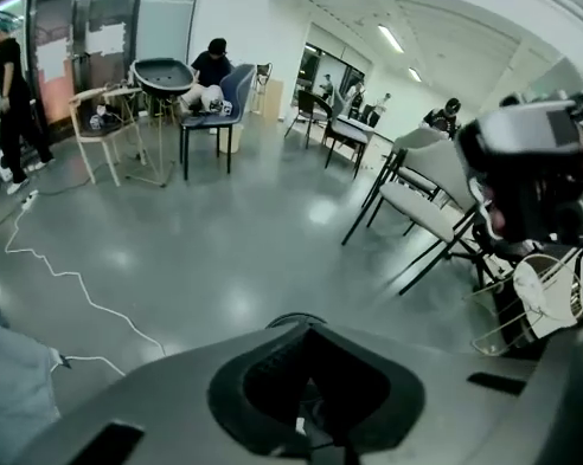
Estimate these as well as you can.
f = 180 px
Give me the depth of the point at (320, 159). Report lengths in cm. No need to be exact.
Roughly 209 cm.
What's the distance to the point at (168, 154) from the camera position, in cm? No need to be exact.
150 cm, roughly.
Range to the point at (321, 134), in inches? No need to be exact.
120 in or so.
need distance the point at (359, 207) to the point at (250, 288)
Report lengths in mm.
Around 1150 mm, point to point.
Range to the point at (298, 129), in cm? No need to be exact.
Looks like 292 cm.
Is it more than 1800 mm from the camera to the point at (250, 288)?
no
